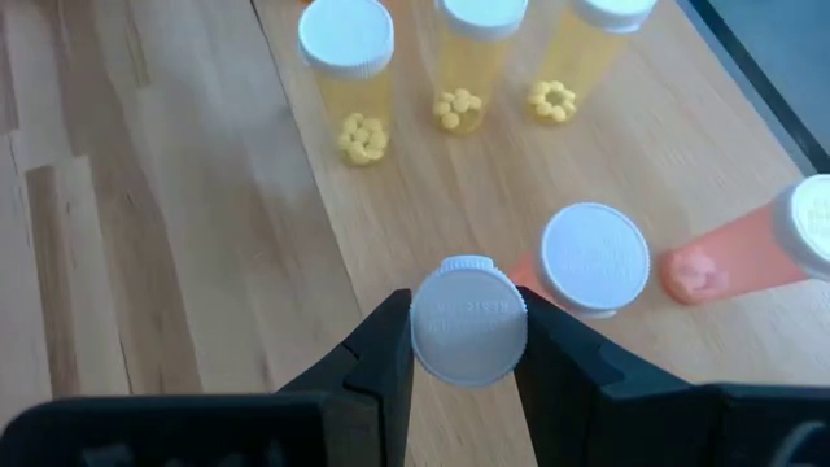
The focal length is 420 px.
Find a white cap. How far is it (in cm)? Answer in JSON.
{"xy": [468, 311], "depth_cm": 8.9}
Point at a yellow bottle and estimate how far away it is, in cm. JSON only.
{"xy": [346, 31], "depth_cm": 11.5}
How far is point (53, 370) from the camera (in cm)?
27.1
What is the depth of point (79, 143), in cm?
32.3
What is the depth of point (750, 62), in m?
1.471
